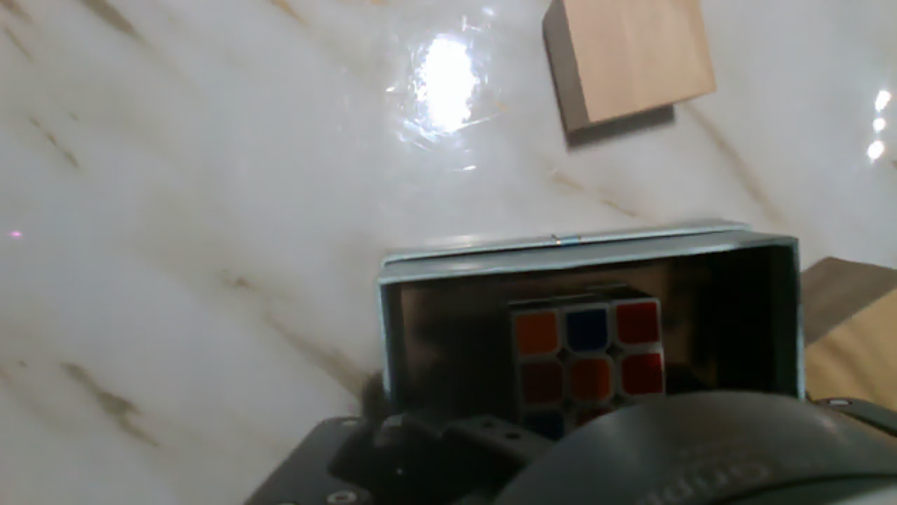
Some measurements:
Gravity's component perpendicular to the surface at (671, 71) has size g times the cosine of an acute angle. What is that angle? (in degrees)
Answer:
1
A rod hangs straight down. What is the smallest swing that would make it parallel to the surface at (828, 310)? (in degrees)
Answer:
2
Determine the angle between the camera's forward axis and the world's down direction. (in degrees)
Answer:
6
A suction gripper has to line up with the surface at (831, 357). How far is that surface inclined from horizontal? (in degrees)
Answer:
2
